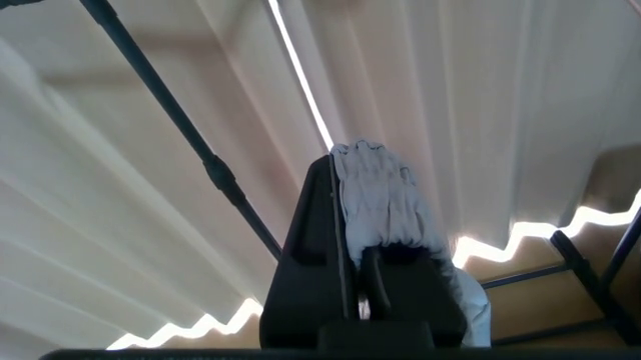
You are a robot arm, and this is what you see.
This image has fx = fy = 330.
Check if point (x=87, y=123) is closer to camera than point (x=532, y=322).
Yes
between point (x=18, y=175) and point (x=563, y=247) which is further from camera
Point (x=563, y=247)
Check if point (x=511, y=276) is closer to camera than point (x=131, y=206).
No
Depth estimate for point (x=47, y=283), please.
971 millimetres
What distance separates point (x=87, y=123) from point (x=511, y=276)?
1176 millimetres
